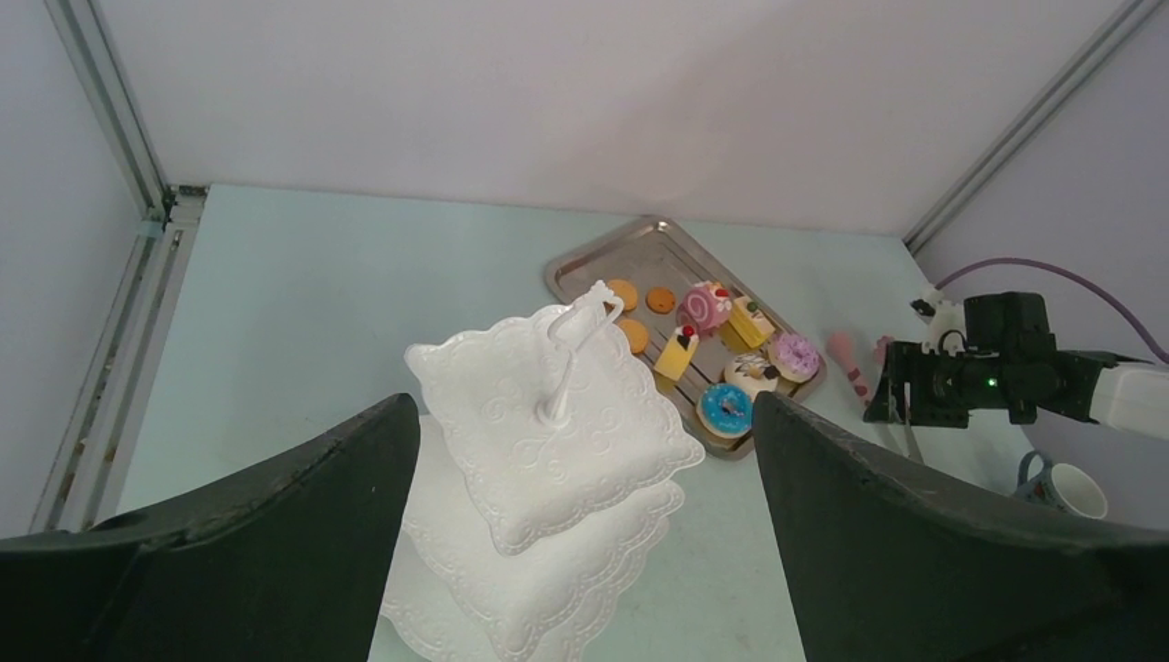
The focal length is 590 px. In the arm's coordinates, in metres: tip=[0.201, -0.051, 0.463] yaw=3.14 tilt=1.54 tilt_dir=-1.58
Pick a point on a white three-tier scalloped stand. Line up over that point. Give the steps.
White three-tier scalloped stand: pixel (552, 442)
Going straight down, the gripper lands: below the picture
Offset right in the picture ≈ 0.030 m
Offset up in the picture ≈ 0.096 m
Picture right, in the arm's axes = (cos(yaw), sin(yaw)) = (cos(3.14), sin(3.14)) = (-1.000, 0.002)
Picture up, in the arm's axes = (-sin(yaw), cos(yaw)) = (-0.002, -1.000)
Move = offset right * picture right + offset up * picture up = 0.030 * (-1.000, 0.002) + 0.096 * (-0.002, -1.000) = (-0.030, -0.096) m
New position = tip + move = (0.201, -0.051) + (-0.030, -0.096) = (0.171, -0.147) m
Length of the move = sqrt((-0.030)^2 + (-0.096)^2) = 0.101 m
Already lined up (within 0.02 m)? 0.101 >= 0.02, so no
